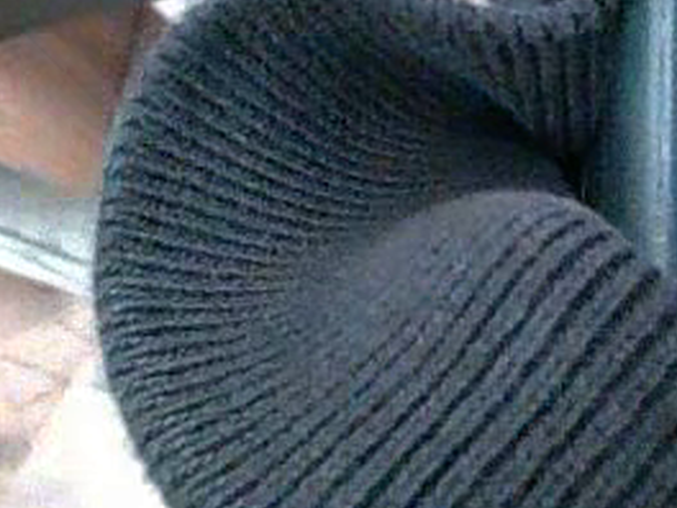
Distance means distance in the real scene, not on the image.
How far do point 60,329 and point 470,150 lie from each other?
107.7 centimetres

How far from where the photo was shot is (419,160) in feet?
0.219

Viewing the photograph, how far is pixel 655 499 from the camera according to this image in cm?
4.9

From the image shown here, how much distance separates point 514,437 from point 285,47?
1.05 inches

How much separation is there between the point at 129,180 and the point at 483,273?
0.071ft

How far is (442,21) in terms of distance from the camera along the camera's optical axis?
6.1 centimetres

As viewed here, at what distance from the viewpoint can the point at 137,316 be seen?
2.50 inches

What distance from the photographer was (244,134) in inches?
2.48

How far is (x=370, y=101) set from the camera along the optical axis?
0.065 meters

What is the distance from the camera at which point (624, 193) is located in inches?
2.52

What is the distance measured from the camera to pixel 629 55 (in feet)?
0.215

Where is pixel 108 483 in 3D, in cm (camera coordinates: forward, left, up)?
(99.9, 19.6, -20.0)

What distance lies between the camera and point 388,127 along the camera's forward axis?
6.6 cm

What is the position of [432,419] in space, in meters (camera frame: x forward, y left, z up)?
(0.052, -0.005, -0.008)

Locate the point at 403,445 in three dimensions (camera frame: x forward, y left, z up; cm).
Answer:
(5.3, -0.3, -0.9)
